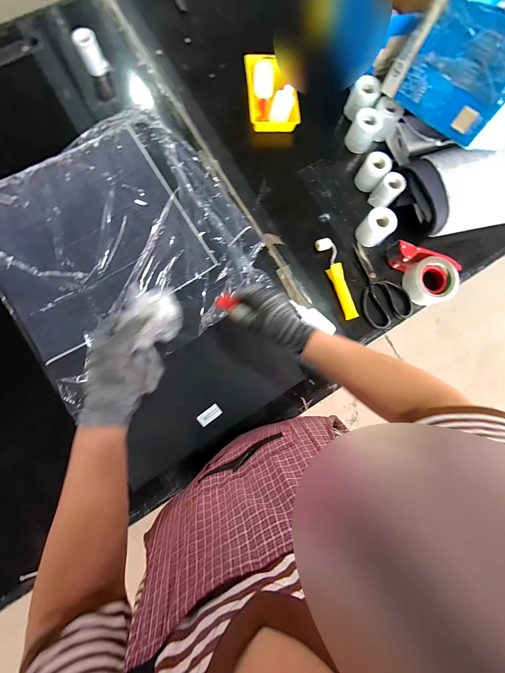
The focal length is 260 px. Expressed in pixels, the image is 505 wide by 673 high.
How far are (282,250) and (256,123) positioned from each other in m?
0.311

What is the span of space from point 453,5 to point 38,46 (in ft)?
2.871

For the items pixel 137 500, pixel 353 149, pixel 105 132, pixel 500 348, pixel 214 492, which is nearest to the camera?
pixel 214 492

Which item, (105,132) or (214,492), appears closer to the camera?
(214,492)

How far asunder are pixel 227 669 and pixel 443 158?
0.863 meters

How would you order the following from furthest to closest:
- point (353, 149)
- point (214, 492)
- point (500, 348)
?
point (500, 348), point (353, 149), point (214, 492)

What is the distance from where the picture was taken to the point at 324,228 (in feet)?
2.092

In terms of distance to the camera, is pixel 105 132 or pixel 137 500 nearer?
pixel 137 500

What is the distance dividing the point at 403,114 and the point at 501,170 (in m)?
0.260

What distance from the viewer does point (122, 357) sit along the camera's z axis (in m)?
0.333

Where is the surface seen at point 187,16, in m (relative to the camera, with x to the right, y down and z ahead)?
(-0.167, -0.819, 0.657)

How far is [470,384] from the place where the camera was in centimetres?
147.4

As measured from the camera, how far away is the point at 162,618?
212 mm

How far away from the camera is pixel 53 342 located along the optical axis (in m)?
0.535

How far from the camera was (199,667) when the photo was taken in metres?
0.173

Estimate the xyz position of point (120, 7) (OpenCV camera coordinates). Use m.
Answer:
(-0.323, -0.805, 0.628)

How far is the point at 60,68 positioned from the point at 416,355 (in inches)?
68.22

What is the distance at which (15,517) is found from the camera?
0.527 meters

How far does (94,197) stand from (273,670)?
0.751 meters

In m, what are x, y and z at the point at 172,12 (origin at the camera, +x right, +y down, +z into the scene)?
(-0.201, -0.817, 0.648)

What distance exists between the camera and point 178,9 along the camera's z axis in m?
0.647

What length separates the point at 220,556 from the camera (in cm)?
23.5
